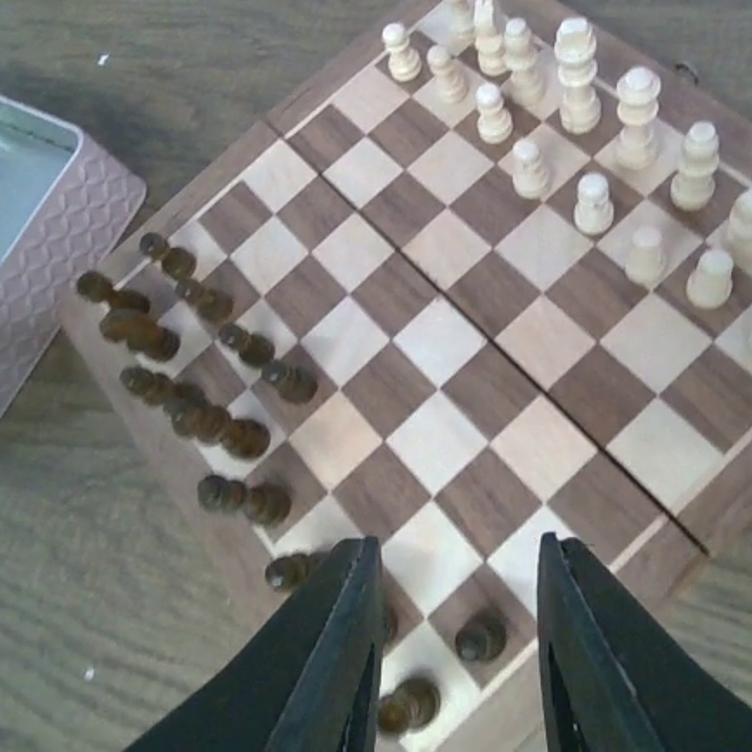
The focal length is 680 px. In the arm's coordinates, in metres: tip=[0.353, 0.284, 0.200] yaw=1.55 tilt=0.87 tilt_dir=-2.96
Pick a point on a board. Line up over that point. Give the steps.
Board: pixel (591, 409)
Where the gripper would land: (563, 609)
Gap right in the image ≈ 0.015 m
Gap up in the image ≈ 0.070 m
Image right, in the arm's axes = (cos(yaw), sin(yaw)) = (cos(1.55), sin(1.55)) = (0.021, 1.000)
Image up, in the arm's axes = (-sin(yaw), cos(yaw)) = (-1.000, 0.021)
Move = gap right · image right + gap up · image up = 0.015 · (0.021, 1.000) + 0.070 · (-1.000, 0.021) = (-0.070, 0.016) m
Goal = tip + move = (0.353, 0.284) + (-0.070, 0.016) = (0.283, 0.300) m
Distance to move = √((-0.070)² + 0.016²) = 0.072 m
Lined up already (within 0.02 m)? 0.072 ≥ 0.02, so no
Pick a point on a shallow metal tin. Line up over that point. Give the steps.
Shallow metal tin: pixel (12, 201)
Where the gripper would land: (563, 609)
Gap right in the image ≈ -0.316 m
Gap up in the image ≈ 0.225 m
Image right, in the arm's axes = (cos(yaw), sin(yaw)) = (cos(1.55), sin(1.55)) = (0.021, 1.000)
Image up, in the arm's axes = (-sin(yaw), cos(yaw)) = (-1.000, 0.021)
Move = gap right · image right + gap up · image up = -0.316 · (0.021, 1.000) + 0.225 · (-1.000, 0.021) = (-0.232, -0.311) m
Goal = tip + move = (0.353, 0.284) + (-0.232, -0.311) = (0.121, -0.027) m
Distance to move = √((-0.232)² + (-0.311)²) = 0.388 m
Lined up already (within 0.02 m)? 0.388 ≥ 0.02, so no
